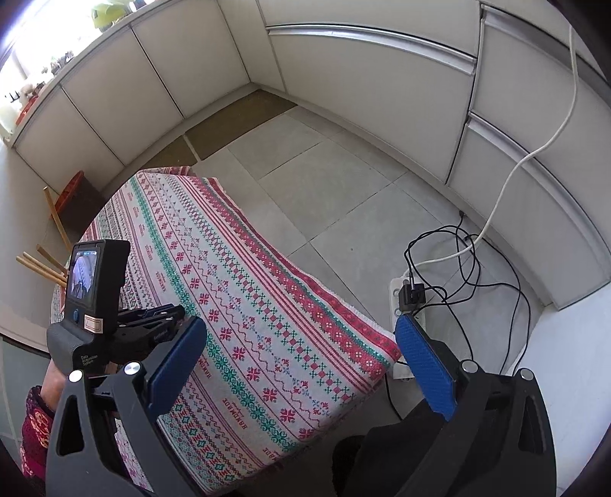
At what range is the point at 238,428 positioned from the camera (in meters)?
0.191

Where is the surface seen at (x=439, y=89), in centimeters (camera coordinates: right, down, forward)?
(25.3, -29.8, 31.3)

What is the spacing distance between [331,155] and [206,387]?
70.1cm

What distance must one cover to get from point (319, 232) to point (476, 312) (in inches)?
16.97

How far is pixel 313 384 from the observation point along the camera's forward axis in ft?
0.668

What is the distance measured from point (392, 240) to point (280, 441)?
0.482m

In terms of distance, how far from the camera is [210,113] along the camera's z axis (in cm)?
103.6

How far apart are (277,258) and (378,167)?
506 mm

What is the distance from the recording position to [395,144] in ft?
1.811

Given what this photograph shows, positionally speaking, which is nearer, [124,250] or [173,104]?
[124,250]

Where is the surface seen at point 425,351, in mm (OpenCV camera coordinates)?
(48, 41, 79)

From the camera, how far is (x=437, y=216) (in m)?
0.543

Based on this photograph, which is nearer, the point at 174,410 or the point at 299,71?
the point at 174,410

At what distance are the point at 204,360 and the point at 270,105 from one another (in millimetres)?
1093

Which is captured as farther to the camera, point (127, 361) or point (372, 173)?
point (372, 173)

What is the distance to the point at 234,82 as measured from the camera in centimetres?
96.6

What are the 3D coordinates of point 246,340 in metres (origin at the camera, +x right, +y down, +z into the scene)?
(-0.065, 0.100, 0.237)

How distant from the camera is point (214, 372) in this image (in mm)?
226

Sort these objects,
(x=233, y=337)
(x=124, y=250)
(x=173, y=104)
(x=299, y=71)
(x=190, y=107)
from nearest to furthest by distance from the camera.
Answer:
(x=124, y=250) < (x=233, y=337) < (x=299, y=71) < (x=173, y=104) < (x=190, y=107)

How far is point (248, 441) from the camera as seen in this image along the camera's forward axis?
18.2 cm

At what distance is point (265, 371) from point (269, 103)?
1130 millimetres

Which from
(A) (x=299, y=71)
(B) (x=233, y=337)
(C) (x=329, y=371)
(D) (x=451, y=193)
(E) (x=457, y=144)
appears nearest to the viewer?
(C) (x=329, y=371)

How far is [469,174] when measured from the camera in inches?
15.34
